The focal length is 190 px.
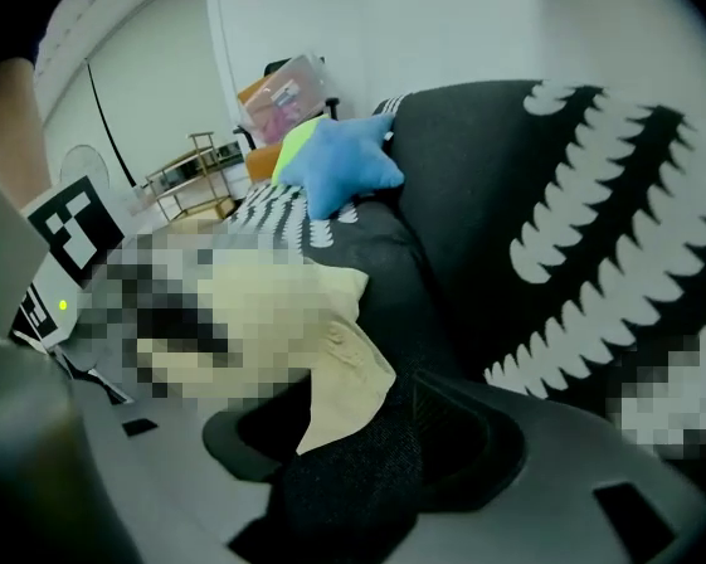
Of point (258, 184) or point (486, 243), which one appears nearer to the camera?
point (486, 243)

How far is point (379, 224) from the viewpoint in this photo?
0.365 metres

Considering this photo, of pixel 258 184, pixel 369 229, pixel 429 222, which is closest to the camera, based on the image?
pixel 429 222

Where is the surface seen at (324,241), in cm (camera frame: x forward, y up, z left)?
(36.4, 8.0, 5.7)

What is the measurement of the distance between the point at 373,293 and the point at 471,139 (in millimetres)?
230

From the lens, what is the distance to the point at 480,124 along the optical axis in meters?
0.145

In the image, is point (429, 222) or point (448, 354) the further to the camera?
point (429, 222)

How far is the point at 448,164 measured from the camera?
207 mm

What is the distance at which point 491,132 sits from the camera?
13.3cm

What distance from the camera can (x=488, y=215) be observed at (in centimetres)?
15.1

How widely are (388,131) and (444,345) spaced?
512 millimetres

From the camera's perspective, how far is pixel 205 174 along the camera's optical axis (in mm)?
1319

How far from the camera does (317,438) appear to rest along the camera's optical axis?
5.68 inches

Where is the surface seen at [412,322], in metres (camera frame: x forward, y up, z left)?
(0.223, -0.050, -0.072)

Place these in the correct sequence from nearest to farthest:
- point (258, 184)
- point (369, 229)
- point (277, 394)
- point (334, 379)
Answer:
point (277, 394)
point (334, 379)
point (369, 229)
point (258, 184)

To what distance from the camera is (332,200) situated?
422mm

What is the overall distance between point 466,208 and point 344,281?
0.186 metres

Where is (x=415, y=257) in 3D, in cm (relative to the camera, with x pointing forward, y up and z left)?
(29.9, 4.0, -10.2)

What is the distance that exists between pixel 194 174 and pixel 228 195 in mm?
427

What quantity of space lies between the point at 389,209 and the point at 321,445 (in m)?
0.414

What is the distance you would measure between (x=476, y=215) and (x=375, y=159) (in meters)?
0.294

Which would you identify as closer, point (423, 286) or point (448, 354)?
point (448, 354)

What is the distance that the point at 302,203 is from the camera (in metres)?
0.508
